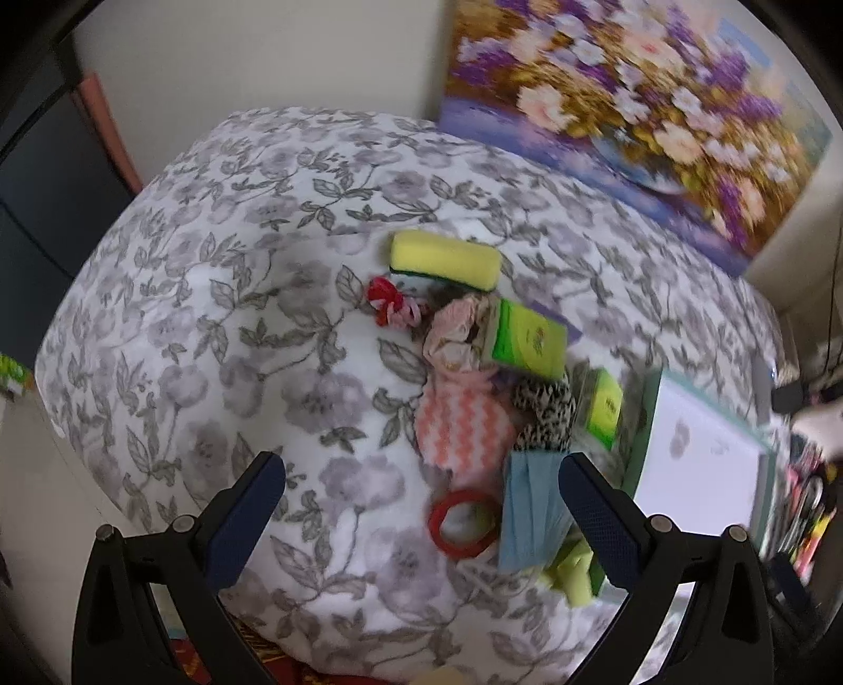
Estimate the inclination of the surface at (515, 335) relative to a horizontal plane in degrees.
17°.

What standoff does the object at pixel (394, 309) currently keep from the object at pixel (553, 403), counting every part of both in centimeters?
9.6 cm.

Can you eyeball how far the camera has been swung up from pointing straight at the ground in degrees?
24°.

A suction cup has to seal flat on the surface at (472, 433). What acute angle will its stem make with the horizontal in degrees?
71°.

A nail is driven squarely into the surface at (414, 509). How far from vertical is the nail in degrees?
0°.

